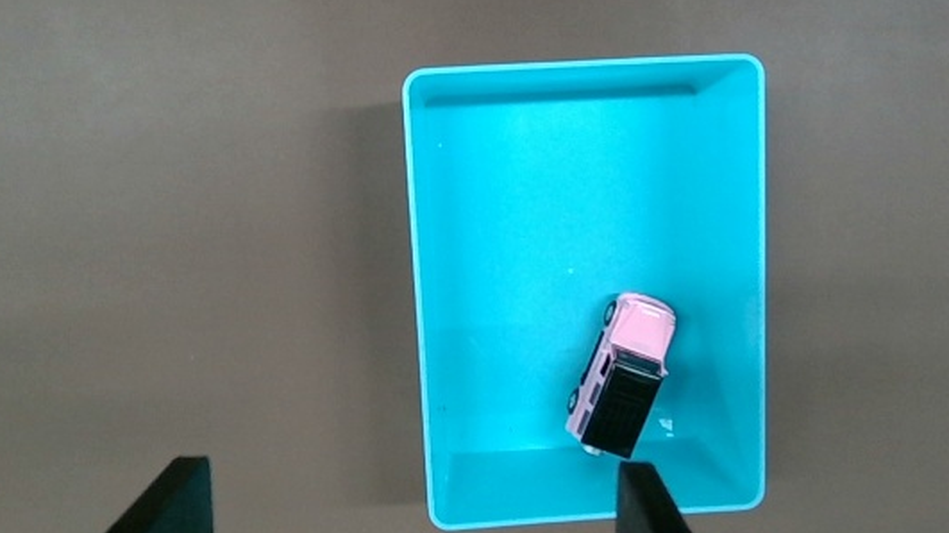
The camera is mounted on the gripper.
Q: how far are the fingertips from the pink jeep toy at pixel x=612, y=401, in m?

0.38 metres

how far is the turquoise bin at pixel x=572, y=185 away from the gripper tips
I need it in m.

0.41 metres

